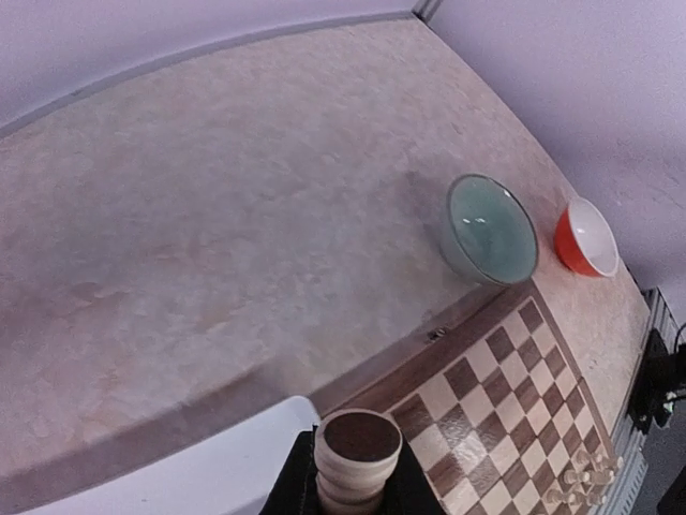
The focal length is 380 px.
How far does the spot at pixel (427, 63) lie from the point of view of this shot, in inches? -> About 21.4 inches from the camera.
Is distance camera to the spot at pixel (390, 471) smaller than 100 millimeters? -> Yes
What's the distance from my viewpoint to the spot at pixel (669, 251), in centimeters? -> It's roughly 53.7 centimeters from the lens.
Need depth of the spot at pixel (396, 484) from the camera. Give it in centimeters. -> About 6.7 centimeters from the camera.
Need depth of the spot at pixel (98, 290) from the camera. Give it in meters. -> Roughly 0.253 meters from the viewpoint.
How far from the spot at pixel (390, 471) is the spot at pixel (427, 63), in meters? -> ~0.607 meters
